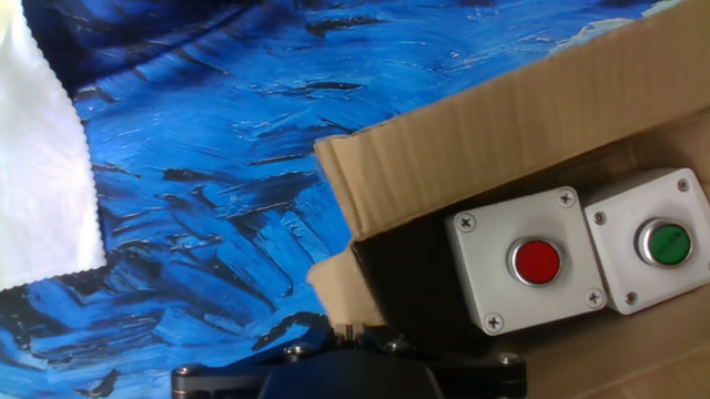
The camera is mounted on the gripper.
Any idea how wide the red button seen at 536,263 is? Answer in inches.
About 1.0in, judging by the image.
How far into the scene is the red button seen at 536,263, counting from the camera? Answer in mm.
Around 282mm.
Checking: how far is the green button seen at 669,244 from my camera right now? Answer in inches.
I'd estimate 11.4in.
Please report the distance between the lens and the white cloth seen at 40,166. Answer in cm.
39.9cm or so.
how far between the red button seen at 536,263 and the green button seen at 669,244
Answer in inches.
My estimate is 3.1in.
